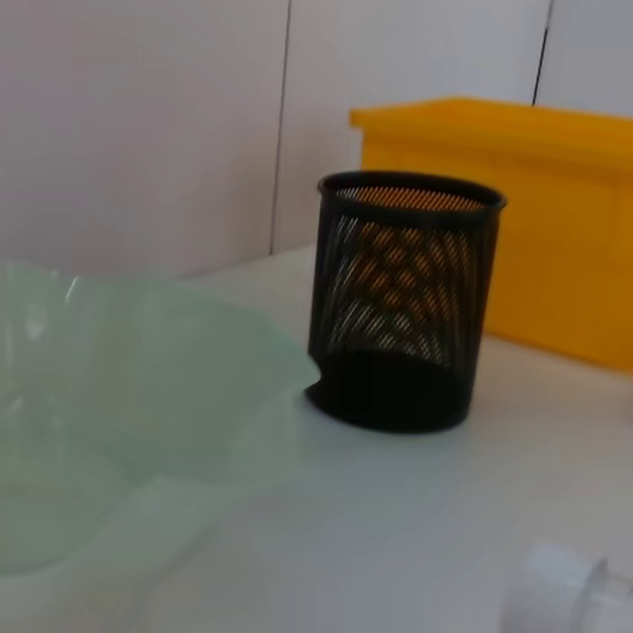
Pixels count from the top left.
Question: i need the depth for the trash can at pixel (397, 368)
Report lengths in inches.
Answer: 14.6 in.

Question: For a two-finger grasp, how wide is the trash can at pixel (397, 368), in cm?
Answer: 7.5 cm.

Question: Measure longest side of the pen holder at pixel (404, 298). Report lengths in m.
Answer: 0.129 m.

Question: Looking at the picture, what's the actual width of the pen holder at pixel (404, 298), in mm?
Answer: 76 mm.

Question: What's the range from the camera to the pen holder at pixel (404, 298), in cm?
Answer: 36.0 cm.

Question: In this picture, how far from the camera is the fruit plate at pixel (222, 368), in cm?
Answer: 36.3 cm.

